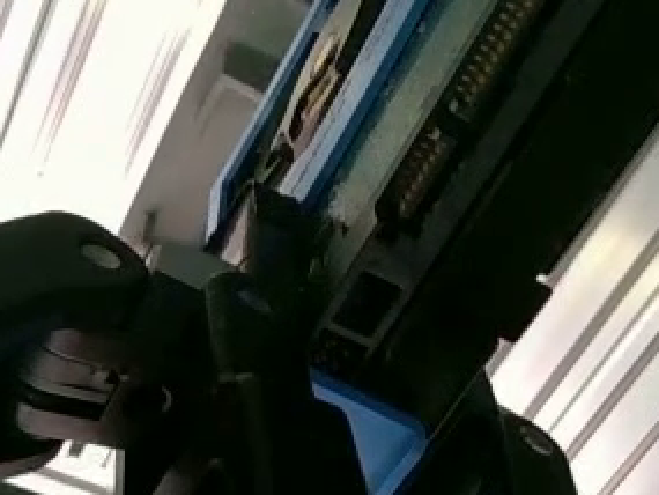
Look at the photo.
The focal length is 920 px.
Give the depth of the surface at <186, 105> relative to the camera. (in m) 0.458
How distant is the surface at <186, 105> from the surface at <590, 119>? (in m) 0.360
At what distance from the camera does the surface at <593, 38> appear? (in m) 0.114
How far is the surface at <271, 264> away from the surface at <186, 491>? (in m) 0.047
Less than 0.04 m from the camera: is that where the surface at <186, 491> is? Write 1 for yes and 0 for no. 0
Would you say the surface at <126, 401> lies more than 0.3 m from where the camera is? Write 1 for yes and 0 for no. 0
